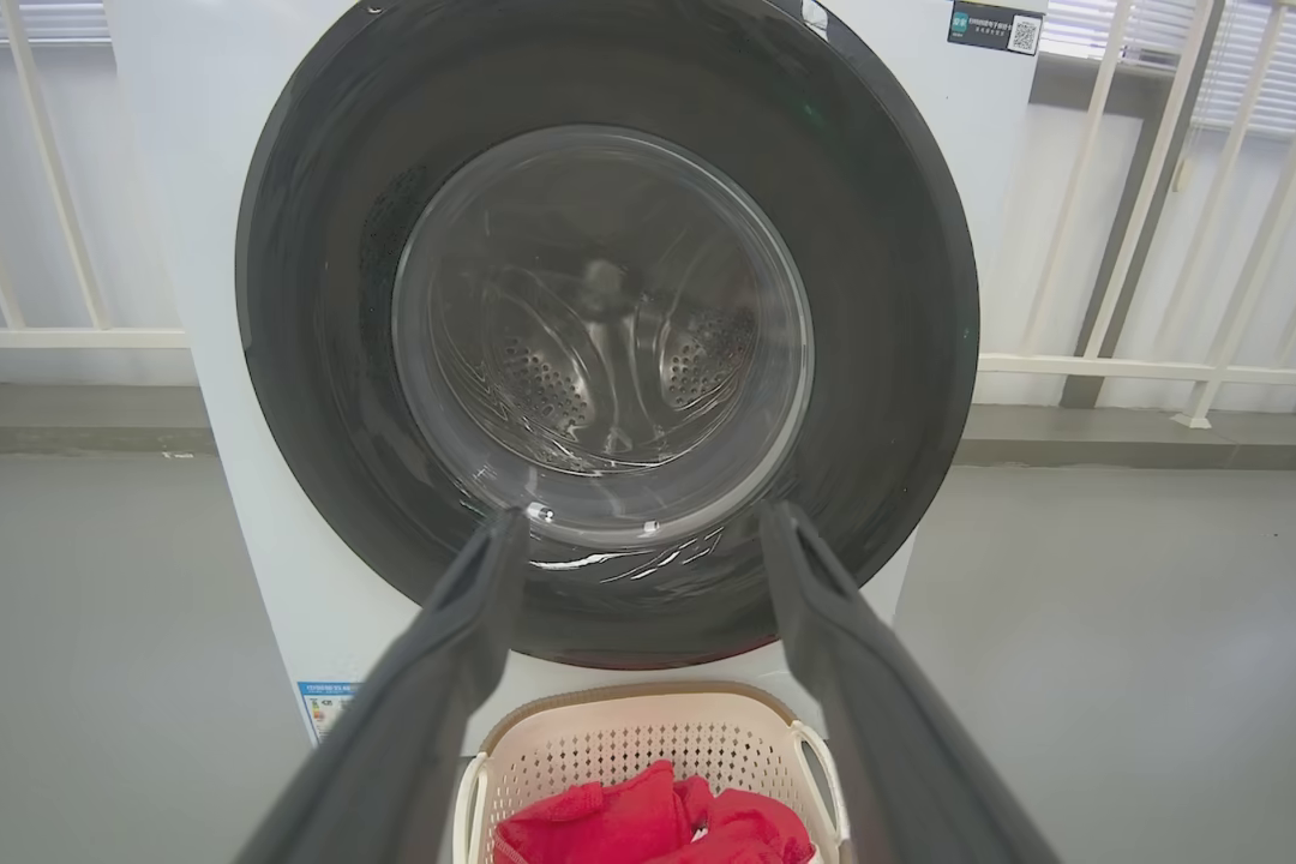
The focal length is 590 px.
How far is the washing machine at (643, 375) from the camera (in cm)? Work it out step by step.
True size ≈ 55.2 cm
Edge pixels: (198, 375), (973, 375)
Apparent size = 973 − 198 = 775 px
Depth = focal length × true size / apparent size = 590 × 55.2 / 775 = 42.0 cm
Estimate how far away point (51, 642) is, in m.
0.773
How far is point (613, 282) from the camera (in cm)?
45.3
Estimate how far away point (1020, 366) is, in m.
1.525
